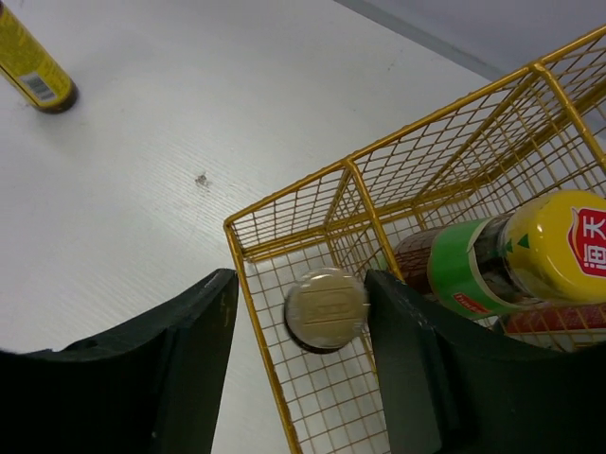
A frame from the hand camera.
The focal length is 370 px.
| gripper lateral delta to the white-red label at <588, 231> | right: 8.1 cm |
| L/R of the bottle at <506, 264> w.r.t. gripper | right |
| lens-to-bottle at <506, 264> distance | 11.7 cm |
